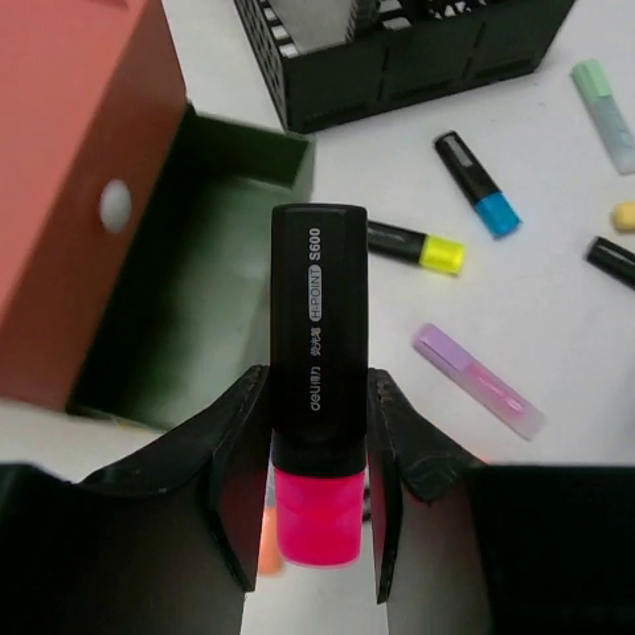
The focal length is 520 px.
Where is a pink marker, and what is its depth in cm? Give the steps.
Location: (433, 343)
Opposite edges: (418, 331), (538, 430)
Apparent size = √((538 - 418)² + (430 - 331)²) = 156 px
Physical size ≈ 12.0 cm
Depth = focal length · physical size / apparent size = 520 · 12.0 / 156 = 40.0 cm
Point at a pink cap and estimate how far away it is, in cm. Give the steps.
Location: (318, 509)
Opposite edges: (277, 516), (362, 520)
Apparent size = √((362 - 277)² + (520 - 516)²) = 85 px
Physical size ≈ 2.4 cm
Depth = focal length · physical size / apparent size = 520 · 2.4 / 85 = 14.7 cm
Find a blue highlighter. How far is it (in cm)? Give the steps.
Location: (483, 192)
Opposite edges: (443, 135), (510, 233)
Apparent size = √((510 - 443)² + (233 - 135)²) = 119 px
Physical size ≈ 10.7 cm
Depth = focal length · physical size / apparent size = 520 · 10.7 / 119 = 46.8 cm
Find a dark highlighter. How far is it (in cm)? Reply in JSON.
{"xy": [623, 265], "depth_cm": 43.1}
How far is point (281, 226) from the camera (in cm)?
13.8
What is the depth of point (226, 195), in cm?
36.0
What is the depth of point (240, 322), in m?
0.343
